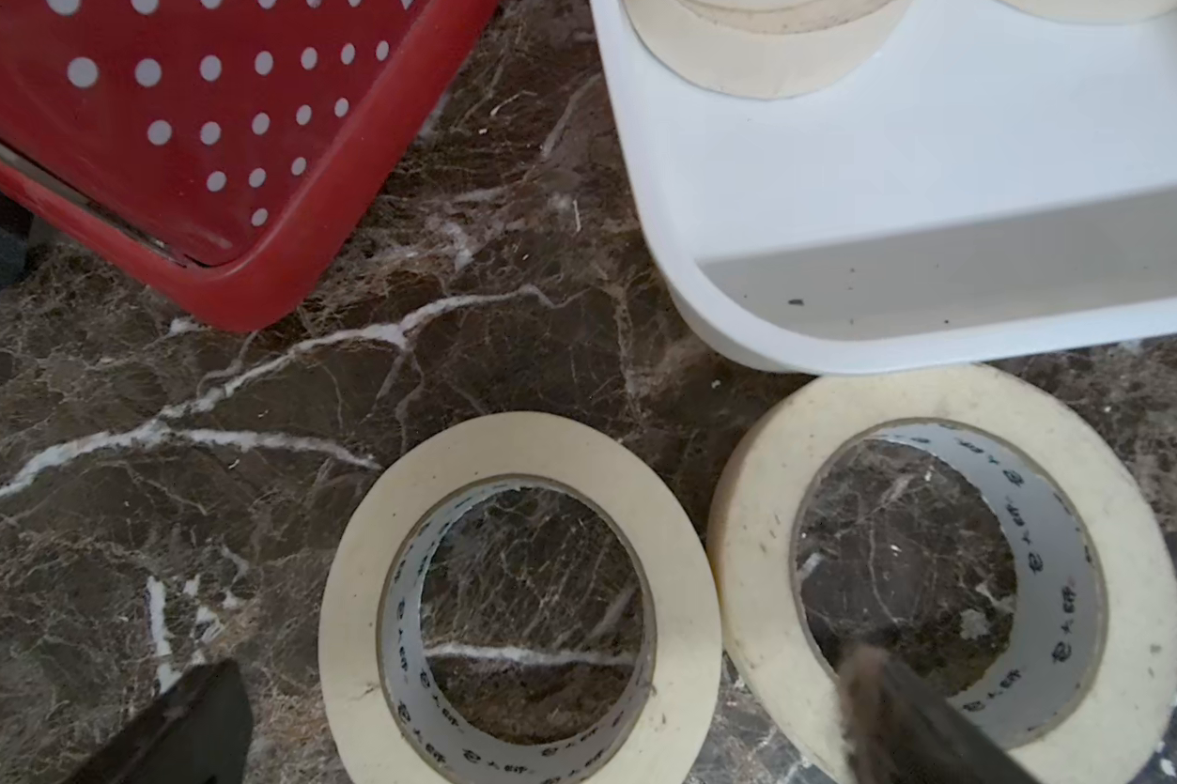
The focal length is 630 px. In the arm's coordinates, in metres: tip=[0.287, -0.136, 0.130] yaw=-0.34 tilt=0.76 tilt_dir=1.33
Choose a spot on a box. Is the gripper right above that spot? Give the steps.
Box: at (855, 188)
Going straight down, the gripper lands at: (582, 604)
Gap right in the picture ≈ 0.104 m
Gap up in the picture ≈ 0.137 m
Picture right, in the arm's axes = (cos(yaw), sin(yaw)) = (cos(-0.34), sin(-0.34)) = (0.943, -0.333)
Picture up, in the arm's axes = (-sin(yaw), cos(yaw)) = (0.333, 0.943)
Move = gap right × picture right + gap up × picture up = 0.104 × (0.943, -0.333) + 0.137 × (0.333, 0.943) = (0.144, 0.095) m
Target = tip + move = (0.287, -0.136) + (0.144, 0.095) = (0.431, -0.041) m
Length of the move = √(0.144² + 0.095²) = 0.173 m
Lined up (within 0.02 m)? 0.173 ≥ 0.02, so no
